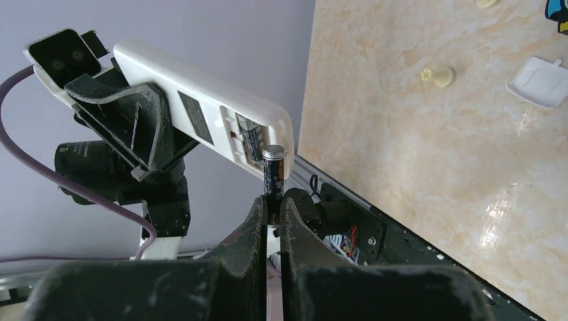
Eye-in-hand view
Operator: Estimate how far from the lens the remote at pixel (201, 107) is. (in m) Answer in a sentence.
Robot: Along the camera's viewing axis, the remote at pixel (201, 107) is 0.16 metres out.
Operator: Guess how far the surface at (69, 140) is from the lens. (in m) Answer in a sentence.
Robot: The surface at (69, 140) sits 0.61 metres from the camera.
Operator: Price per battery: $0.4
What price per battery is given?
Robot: The price given is $0.4 per battery.
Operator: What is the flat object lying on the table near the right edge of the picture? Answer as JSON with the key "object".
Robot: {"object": "white cover plate"}
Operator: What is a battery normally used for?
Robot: Powering electronic devices
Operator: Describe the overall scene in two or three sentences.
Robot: A robot gripper works above a shiny beige tabletop next to a plain grey surface. Black mechanical parts and cables hold a white device with an open compartment, while dark fingers at the bottom grip a small cylinder. A few small items lie on the tabletop.
